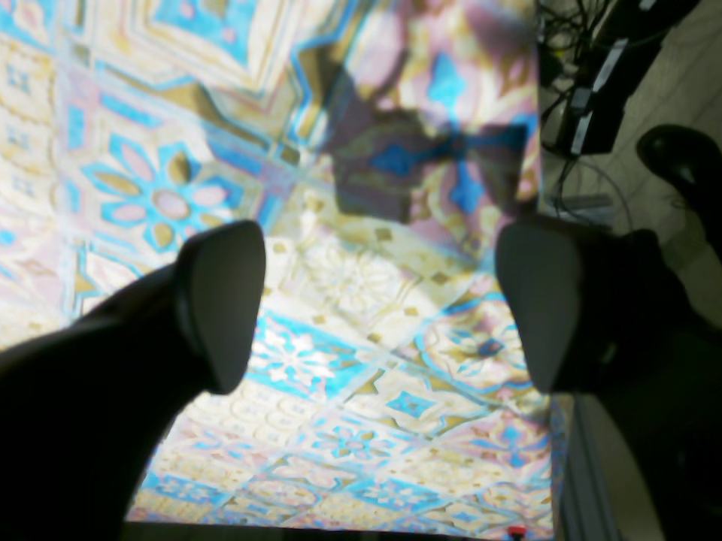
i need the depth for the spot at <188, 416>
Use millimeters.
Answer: 366 millimetres.
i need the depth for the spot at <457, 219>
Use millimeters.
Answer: 173 millimetres.
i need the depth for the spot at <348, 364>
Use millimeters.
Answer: 269 millimetres.
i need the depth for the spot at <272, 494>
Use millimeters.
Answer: 488 millimetres.
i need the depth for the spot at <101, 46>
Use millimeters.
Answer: 152 millimetres.
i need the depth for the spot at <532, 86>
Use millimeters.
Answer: 130 millimetres.
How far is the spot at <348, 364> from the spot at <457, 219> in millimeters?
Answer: 137 millimetres.
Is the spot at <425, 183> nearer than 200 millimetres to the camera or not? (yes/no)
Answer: Yes.
